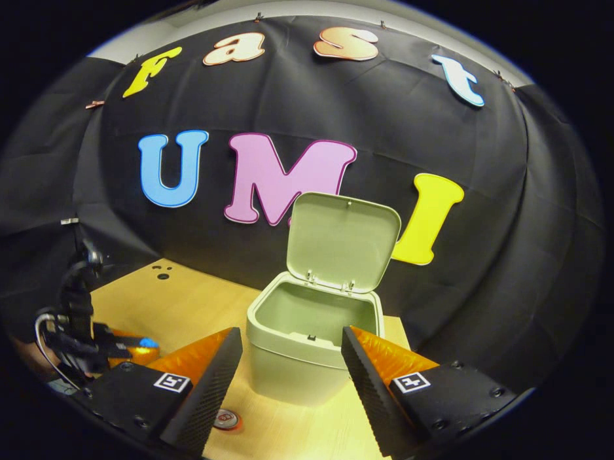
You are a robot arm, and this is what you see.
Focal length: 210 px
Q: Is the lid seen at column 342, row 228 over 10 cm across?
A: Yes
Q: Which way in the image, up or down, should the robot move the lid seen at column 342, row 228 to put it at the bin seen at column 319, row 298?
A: down
